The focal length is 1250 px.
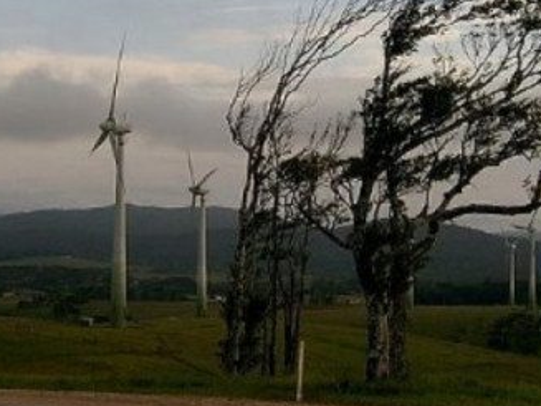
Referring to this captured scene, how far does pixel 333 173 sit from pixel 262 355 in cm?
1108

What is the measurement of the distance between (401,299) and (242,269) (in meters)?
13.7

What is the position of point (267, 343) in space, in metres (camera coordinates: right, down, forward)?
(-0.13, 5.90, 52.54)

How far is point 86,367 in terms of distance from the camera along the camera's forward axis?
72.6 meters

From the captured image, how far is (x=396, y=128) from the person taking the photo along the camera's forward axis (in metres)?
38.3

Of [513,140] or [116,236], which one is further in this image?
[116,236]

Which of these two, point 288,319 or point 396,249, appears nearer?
point 396,249

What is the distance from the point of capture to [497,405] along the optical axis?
26.1 metres

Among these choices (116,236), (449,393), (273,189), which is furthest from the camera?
(116,236)

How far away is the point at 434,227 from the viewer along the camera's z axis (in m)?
37.5

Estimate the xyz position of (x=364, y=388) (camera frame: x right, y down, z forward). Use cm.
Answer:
(232, 456, 3070)

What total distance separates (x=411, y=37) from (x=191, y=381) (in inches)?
506

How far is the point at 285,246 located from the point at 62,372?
59.2 ft

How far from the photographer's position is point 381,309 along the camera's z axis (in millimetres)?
36351

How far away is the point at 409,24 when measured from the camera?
38.6 metres

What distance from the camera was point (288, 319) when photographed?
5579 cm

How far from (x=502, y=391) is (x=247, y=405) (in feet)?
19.9

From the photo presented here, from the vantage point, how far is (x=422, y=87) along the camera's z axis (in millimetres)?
37812

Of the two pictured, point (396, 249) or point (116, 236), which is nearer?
point (396, 249)

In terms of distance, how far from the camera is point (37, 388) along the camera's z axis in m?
34.0

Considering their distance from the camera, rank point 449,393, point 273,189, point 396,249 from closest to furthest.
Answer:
point 449,393, point 396,249, point 273,189

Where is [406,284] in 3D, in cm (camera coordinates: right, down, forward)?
(403, 241, 3689)

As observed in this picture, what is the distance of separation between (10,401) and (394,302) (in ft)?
41.6
